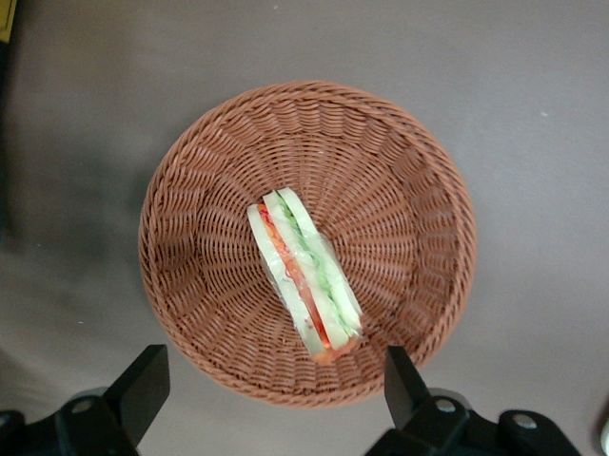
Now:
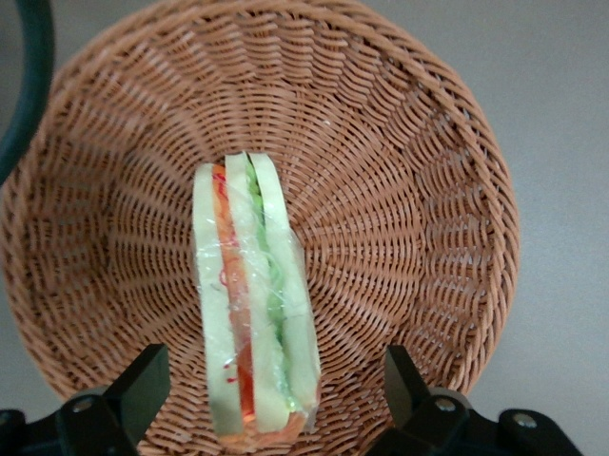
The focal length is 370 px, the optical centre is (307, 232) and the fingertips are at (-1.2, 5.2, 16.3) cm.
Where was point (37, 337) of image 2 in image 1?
[170, 321]
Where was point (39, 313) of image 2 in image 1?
[169, 305]
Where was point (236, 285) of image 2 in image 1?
[296, 275]
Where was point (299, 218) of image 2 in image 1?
[321, 221]
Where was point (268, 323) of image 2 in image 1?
[322, 291]
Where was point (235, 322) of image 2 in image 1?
[303, 296]
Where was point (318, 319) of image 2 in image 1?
[351, 281]
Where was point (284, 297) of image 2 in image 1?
[327, 274]
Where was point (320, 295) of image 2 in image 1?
[350, 267]
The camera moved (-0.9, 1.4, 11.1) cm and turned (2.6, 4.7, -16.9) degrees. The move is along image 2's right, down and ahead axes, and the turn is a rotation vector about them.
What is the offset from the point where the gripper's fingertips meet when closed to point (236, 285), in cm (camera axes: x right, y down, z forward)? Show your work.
Match in image 1: (296, 275)
Lens distortion: small, but the point shifts too little to triangulate reliably
Depth ≈ 17.2 cm
Right of the camera = (x − centre x) × depth ÷ focal length = (236 − 307) × 17.2 ÷ 370 = -3.3 cm
Down from the camera = (y − centre y) × depth ÷ focal length = (285 − 232) × 17.2 ÷ 370 = 2.5 cm
Offset = (right, down, depth) − fingertips = (-3.3, 2.5, 17.2) − (-1.2, 5.2, 16.3) = (-2.1, -2.7, 0.9) cm
Is that point where the fingertips would close? no
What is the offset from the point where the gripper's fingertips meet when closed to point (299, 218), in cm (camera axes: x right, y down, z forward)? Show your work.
Match in image 1: (321, 221)
Lens distortion: small, but the point shifts too little to triangulate reliably
Depth ≈ 24.6 cm
Right of the camera = (x − centre x) × depth ÷ focal length = (299 − 307) × 24.6 ÷ 370 = -0.5 cm
Down from the camera = (y − centre y) × depth ÷ focal length = (218 − 232) × 24.6 ÷ 370 = -0.9 cm
Offset = (right, down, depth) − fingertips = (-0.5, -0.9, 24.6) − (-1.2, 5.2, 16.3) = (0.7, -6.1, 8.3) cm
Is that point where the fingertips would close? no
